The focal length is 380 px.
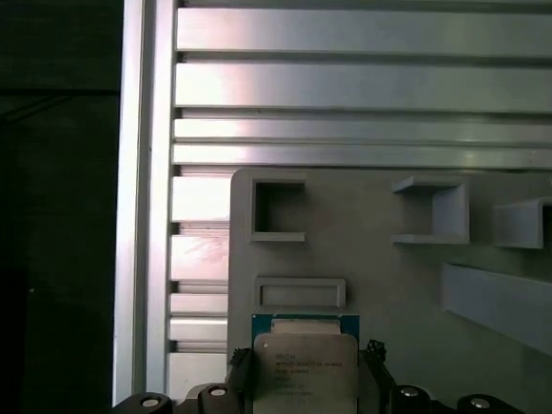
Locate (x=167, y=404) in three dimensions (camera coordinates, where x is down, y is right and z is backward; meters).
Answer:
(0.055, -0.030, -0.104)

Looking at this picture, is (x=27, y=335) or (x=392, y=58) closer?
(x=392, y=58)

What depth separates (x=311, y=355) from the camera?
15.1 centimetres

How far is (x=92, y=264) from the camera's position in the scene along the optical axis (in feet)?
3.58

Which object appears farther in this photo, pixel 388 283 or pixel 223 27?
pixel 223 27

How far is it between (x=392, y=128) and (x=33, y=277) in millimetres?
1175

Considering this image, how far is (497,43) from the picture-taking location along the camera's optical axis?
10.33 inches

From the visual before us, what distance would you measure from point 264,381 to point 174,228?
0.456 feet

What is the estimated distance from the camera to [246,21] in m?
0.27

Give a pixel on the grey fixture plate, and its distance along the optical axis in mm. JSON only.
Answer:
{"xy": [379, 268], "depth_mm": 247}

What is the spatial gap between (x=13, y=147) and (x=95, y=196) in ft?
0.96

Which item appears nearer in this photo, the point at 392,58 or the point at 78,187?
the point at 392,58

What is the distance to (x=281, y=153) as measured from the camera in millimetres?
261

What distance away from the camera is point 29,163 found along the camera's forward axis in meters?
1.12

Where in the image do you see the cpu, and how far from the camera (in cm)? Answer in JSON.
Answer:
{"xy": [303, 380], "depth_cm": 15.1}

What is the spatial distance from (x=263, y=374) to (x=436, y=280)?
148 millimetres

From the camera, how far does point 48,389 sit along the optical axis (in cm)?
107.1

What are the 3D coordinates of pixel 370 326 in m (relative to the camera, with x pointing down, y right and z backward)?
(0.079, 0.062, -0.245)

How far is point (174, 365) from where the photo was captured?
0.827ft
